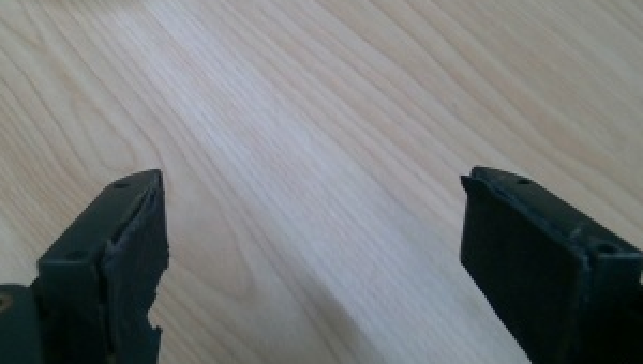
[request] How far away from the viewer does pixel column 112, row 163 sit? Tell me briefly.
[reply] In this image, the depth of pixel column 112, row 163 is roughly 135 mm.
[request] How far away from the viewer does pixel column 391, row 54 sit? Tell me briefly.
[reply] In this image, the depth of pixel column 391, row 54 is roughly 182 mm.
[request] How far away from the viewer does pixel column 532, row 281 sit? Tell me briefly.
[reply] In this image, the depth of pixel column 532, row 281 is roughly 80 mm.
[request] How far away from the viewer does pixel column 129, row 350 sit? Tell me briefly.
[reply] In this image, the depth of pixel column 129, row 350 is roughly 72 mm.
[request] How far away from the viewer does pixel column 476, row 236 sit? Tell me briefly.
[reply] In this image, the depth of pixel column 476, row 236 is roughly 97 mm.
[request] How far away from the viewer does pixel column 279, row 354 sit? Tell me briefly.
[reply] In this image, the depth of pixel column 279, row 354 is roughly 128 mm.
